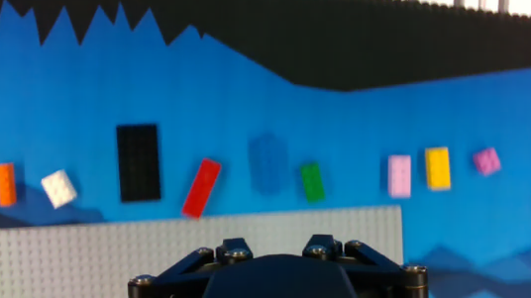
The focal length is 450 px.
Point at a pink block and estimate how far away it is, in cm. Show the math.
Location: (398, 160)
Opposite edges: (399, 155), (399, 197)
Span in the image = 197 - 155 = 42 px
True span ≈ 3.6 cm
Distance from the camera = focal length × true span / span in the image = 450 × 3.6 / 42 = 38.6 cm
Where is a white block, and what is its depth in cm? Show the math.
Location: (56, 183)
Opposite edges: (51, 174), (66, 203)
Span in the image = √((66 - 51)² + (203 - 174)²) = 33 px
True span ≈ 2.6 cm
Distance from the camera = focal length × true span / span in the image = 450 × 2.6 / 33 = 35.5 cm
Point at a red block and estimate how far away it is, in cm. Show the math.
Location: (197, 197)
Opposite edges: (189, 217), (213, 161)
Span in the image = √((213 - 189)² + (217 - 161)²) = 61 px
True span ≈ 5.0 cm
Distance from the camera = focal length × true span / span in the image = 450 × 5.0 / 61 = 36.9 cm
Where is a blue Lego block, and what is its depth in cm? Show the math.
Location: (265, 149)
Opposite edges: (267, 134), (270, 194)
Span in the image = √((270 - 267)² + (194 - 134)²) = 60 px
True span ≈ 5.2 cm
Distance from the camera = focal length × true span / span in the image = 450 × 5.2 / 60 = 39.0 cm
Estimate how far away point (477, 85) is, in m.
0.39
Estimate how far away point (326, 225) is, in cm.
38.6
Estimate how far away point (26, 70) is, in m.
0.36
